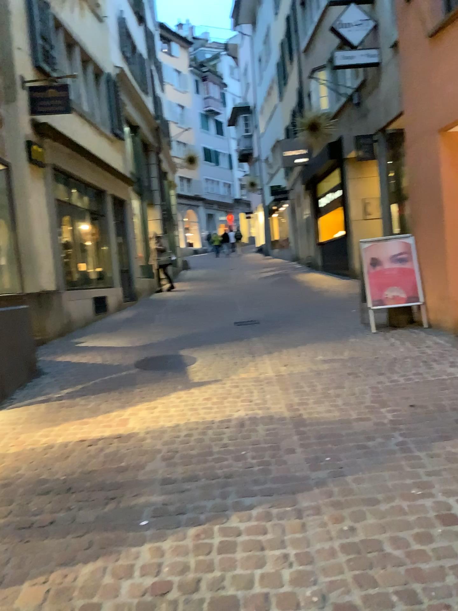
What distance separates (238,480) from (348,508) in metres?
0.64

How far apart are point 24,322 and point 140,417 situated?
5.83ft

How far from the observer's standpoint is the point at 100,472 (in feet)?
9.86

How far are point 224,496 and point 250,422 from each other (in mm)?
1035

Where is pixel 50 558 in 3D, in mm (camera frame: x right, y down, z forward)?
(-775, 1132, 2207)

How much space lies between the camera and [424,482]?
8.52 feet

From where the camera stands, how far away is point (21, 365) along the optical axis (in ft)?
15.9

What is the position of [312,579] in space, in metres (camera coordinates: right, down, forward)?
(0.33, 1.09, 1.96)

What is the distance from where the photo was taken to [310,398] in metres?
4.05

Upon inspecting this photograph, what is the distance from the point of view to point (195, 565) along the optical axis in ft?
6.86

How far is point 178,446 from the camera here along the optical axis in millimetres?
3305

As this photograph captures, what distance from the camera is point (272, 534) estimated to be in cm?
226

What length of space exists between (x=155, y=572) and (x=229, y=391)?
2393mm

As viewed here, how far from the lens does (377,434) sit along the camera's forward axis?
127 inches

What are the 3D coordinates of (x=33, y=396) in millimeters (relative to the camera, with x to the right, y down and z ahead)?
(-1734, 868, 4512)

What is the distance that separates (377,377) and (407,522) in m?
2.22

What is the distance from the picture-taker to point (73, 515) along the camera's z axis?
2.55 metres
